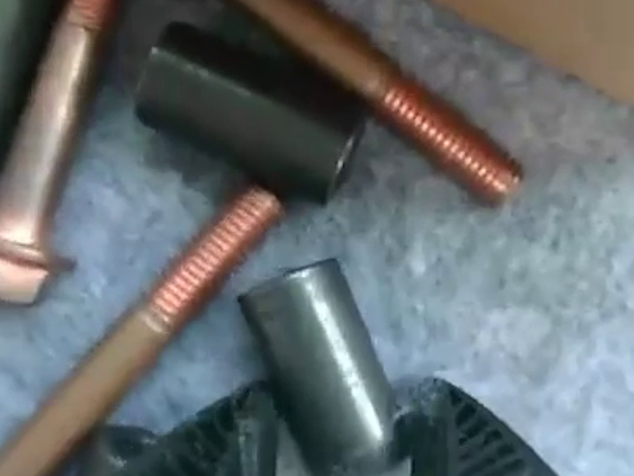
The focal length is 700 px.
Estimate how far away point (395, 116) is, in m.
0.108
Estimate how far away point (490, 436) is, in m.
0.101
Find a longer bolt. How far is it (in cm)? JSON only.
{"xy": [329, 52], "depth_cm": 10.8}
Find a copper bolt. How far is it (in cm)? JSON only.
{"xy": [94, 382], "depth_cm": 11.3}
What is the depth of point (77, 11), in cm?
11.4
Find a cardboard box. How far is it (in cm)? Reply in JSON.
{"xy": [594, 5], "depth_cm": 8.6}
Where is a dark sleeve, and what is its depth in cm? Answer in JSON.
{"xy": [320, 356], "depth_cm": 10.8}
